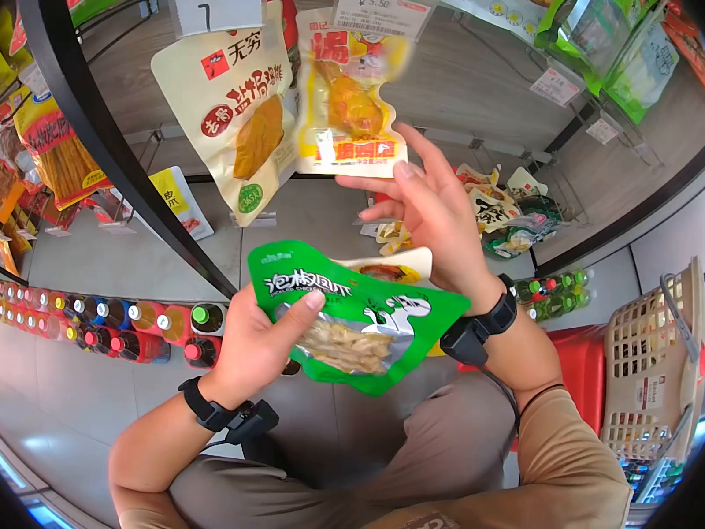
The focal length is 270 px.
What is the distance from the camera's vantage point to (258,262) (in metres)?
0.203

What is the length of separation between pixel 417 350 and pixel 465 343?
0.166 feet

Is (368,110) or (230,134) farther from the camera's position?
(368,110)

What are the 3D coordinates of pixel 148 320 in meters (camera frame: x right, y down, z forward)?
(-0.461, 0.140, 0.480)

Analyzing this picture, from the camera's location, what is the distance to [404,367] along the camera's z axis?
292 mm

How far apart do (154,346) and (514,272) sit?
3.372 ft

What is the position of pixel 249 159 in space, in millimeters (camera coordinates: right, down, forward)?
(-97, -97, 226)

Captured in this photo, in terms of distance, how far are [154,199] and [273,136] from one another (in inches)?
5.36

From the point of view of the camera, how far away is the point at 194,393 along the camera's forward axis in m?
0.211

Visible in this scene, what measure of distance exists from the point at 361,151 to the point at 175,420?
34.1cm

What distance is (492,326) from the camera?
0.259 m

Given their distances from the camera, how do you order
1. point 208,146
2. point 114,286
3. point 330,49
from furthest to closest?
1. point 114,286
2. point 330,49
3. point 208,146

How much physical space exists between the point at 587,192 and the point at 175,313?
1.108 m

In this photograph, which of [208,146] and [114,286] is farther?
[114,286]

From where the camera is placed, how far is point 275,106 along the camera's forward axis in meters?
0.221

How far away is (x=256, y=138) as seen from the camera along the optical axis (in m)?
0.218

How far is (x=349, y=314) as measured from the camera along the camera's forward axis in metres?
0.258

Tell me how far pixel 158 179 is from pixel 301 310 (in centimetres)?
38.0

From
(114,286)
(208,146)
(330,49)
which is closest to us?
(208,146)

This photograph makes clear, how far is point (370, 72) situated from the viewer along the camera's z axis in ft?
0.727

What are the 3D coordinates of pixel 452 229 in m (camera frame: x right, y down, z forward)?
(0.083, -0.028, 0.213)

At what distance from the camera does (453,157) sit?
0.529 metres
